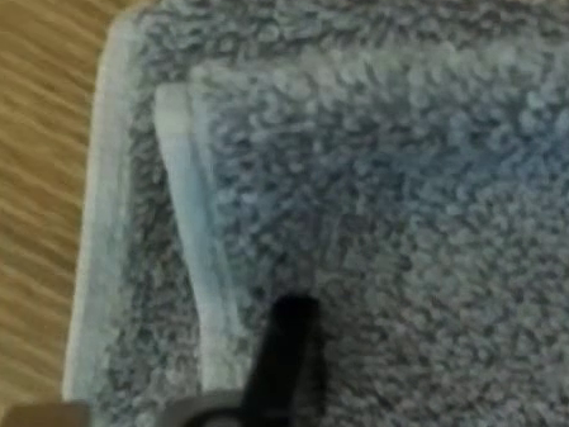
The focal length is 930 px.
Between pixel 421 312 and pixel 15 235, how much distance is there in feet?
0.238

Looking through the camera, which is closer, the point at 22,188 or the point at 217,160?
the point at 217,160

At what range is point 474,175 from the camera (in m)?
0.147

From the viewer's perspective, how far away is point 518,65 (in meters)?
0.140

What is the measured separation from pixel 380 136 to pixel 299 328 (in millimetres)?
33

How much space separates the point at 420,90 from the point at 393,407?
55 millimetres

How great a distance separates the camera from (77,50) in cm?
16.3

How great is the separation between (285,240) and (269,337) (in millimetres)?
19

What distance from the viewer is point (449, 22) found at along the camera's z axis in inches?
5.77

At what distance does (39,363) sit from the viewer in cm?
17.6

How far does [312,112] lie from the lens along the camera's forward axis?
0.146 m

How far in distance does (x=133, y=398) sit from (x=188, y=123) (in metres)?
0.050

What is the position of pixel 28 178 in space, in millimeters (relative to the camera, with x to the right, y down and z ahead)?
(-43, -6, 169)

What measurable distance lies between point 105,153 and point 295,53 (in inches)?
1.38

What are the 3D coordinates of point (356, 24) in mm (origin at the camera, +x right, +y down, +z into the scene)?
(12, -30, 149)

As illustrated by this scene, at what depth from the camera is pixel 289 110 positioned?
0.480 ft

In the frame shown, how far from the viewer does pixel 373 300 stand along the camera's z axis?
155 mm

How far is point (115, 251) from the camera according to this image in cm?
16.0

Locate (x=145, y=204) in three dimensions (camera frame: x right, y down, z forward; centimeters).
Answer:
(-2.2, -0.1, 15.8)
